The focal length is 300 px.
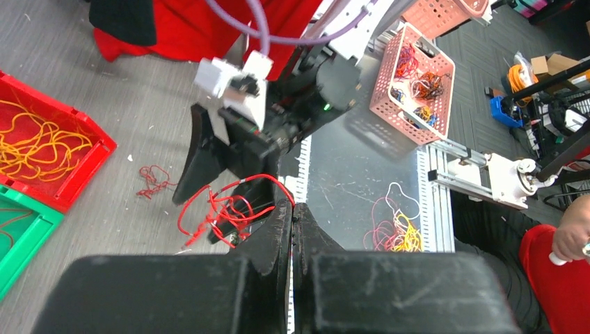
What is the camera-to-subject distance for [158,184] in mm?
497

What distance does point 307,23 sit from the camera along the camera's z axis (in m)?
0.472

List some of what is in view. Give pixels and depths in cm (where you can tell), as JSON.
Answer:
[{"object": "pink basket", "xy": [417, 69], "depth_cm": 87.5}, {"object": "red cable", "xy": [229, 209]}]

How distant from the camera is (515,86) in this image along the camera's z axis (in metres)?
3.114

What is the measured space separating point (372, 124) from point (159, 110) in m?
0.508

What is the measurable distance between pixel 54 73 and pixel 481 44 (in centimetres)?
379.3

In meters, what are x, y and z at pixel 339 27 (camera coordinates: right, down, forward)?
(0.055, -0.173, 0.366)

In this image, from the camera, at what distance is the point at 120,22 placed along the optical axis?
382 mm

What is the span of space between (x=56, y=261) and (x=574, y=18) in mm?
6769

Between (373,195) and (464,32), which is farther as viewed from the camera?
(464,32)

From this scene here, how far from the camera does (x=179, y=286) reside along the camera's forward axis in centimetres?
3.2

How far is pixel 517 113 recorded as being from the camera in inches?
116.03

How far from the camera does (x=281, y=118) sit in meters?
0.343

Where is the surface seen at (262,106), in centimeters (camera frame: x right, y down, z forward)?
(-3.2, -6.1, 29.6)

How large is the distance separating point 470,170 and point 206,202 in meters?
0.806

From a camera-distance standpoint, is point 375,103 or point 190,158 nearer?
point 190,158

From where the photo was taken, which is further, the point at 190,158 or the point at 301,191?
the point at 301,191

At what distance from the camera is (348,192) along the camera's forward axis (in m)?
0.679
